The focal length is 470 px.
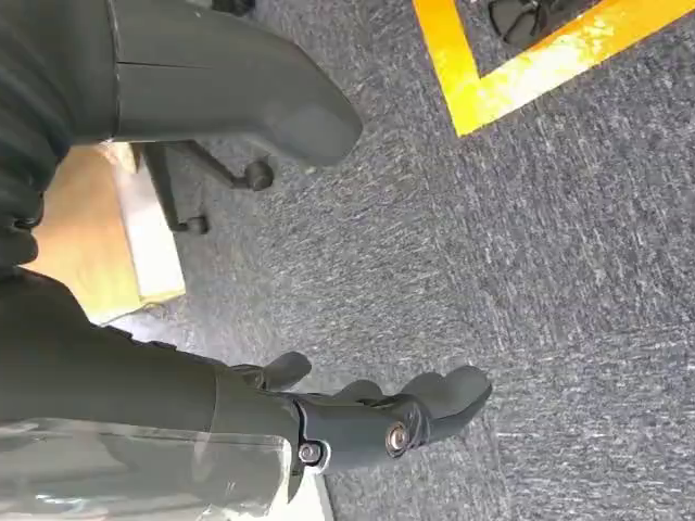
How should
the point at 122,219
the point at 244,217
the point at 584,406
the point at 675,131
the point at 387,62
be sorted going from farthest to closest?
the point at 122,219
the point at 244,217
the point at 387,62
the point at 584,406
the point at 675,131

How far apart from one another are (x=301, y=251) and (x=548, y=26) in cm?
66.3

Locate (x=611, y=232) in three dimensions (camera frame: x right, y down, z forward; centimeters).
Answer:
(33.9, -3.6, 59.0)

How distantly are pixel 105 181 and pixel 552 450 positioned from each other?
1465 millimetres

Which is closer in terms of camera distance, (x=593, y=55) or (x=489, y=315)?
(x=593, y=55)

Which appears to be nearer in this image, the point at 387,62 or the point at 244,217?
the point at 387,62

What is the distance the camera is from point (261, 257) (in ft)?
3.98

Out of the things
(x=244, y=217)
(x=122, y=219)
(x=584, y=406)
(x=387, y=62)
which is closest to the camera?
(x=584, y=406)

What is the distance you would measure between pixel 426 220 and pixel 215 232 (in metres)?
0.77

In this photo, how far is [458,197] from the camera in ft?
2.47

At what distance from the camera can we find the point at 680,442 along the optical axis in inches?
22.30

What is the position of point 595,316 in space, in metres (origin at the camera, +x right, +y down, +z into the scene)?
(0.334, 0.075, 0.620)

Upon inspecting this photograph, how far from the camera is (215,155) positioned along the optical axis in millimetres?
1299

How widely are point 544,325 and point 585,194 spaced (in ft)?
0.64

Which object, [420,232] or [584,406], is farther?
[420,232]

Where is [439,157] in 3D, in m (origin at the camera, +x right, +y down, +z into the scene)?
(0.151, -0.168, 0.768)

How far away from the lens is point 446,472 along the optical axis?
853 millimetres

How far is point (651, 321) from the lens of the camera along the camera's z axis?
572 millimetres

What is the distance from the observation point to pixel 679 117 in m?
0.52

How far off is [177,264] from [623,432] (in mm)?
1389

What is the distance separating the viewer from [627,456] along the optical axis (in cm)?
61.7

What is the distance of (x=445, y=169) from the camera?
2.501 feet

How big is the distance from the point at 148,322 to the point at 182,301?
1.183ft
